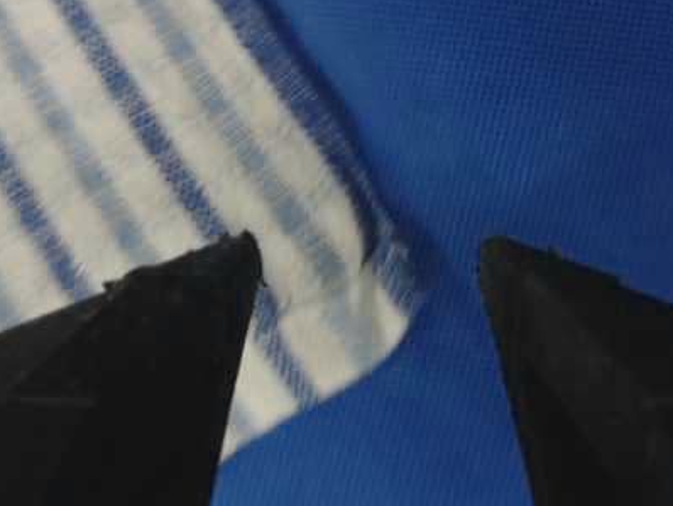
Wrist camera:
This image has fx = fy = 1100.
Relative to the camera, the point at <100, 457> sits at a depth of 8.5 centimetres.
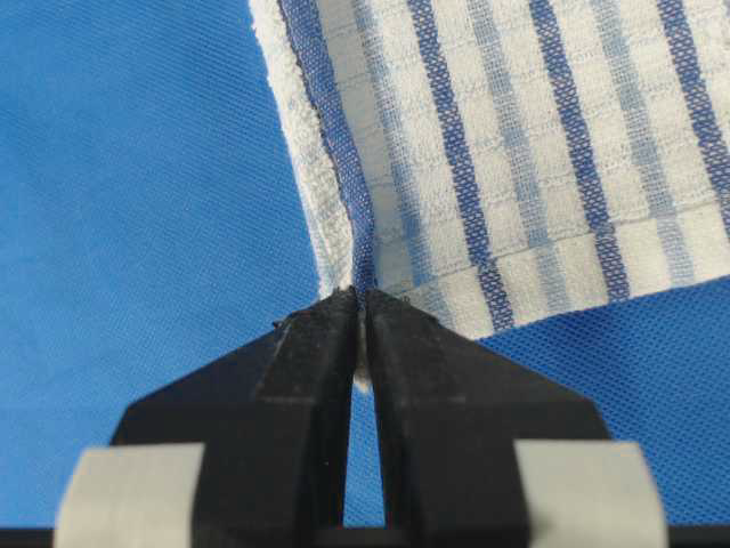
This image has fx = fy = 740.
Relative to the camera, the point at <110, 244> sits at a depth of 20.6 centimetres.
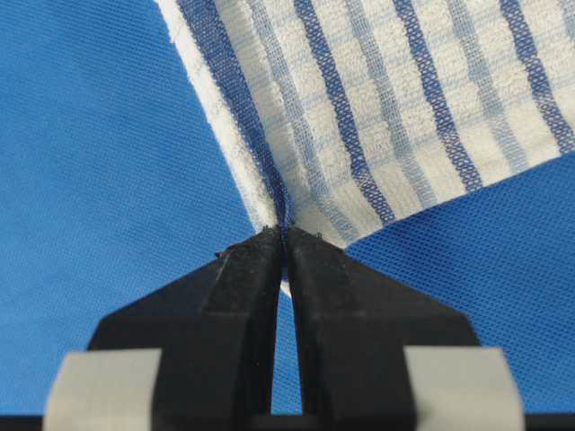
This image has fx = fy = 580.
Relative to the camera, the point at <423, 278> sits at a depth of 17.4 centimetres.
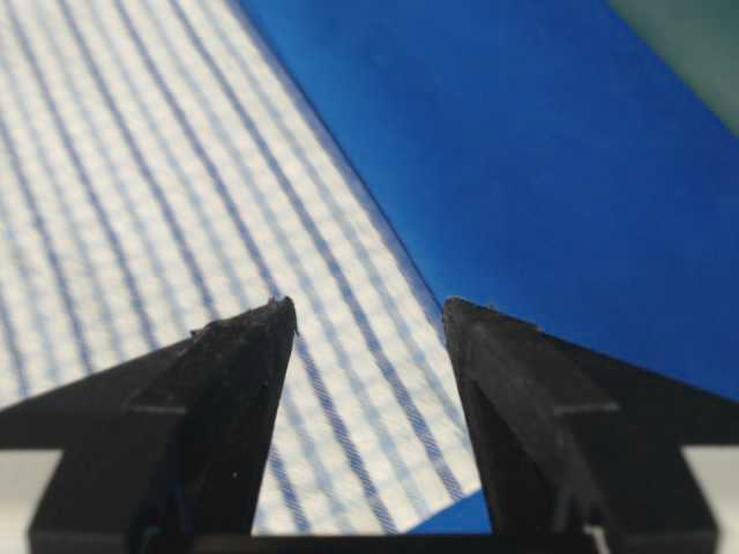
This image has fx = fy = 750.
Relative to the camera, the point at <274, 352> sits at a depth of 13.0 centimetres.
